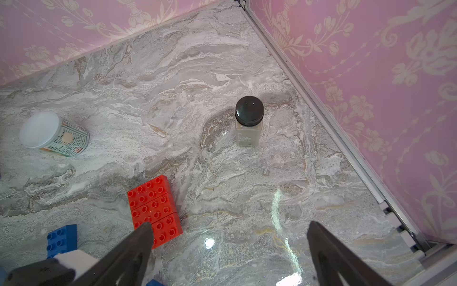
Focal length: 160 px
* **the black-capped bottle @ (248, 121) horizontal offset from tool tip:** right: 27 mm
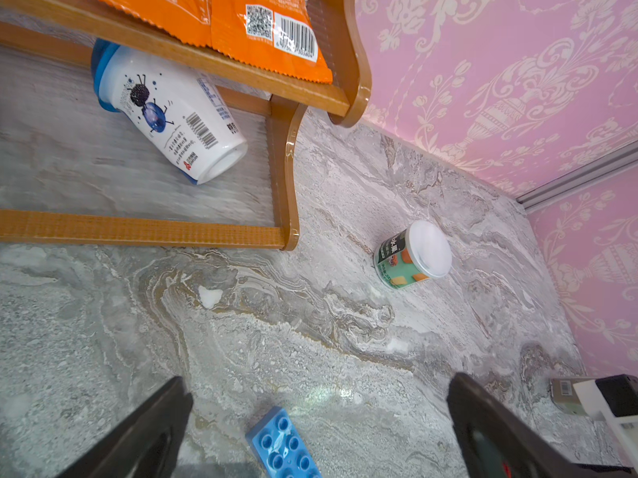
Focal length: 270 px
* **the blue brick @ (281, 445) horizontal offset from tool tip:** left: 30 mm
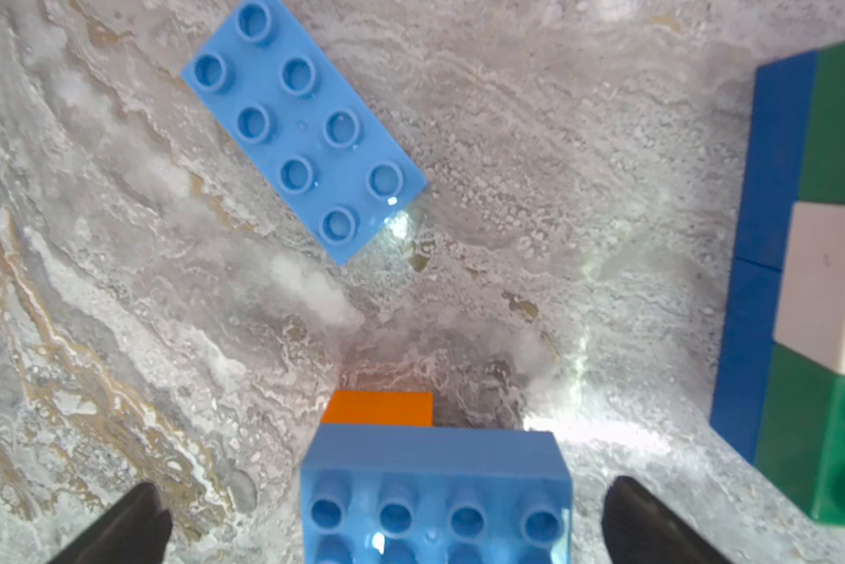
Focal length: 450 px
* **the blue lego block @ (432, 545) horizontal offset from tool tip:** right: 11 mm
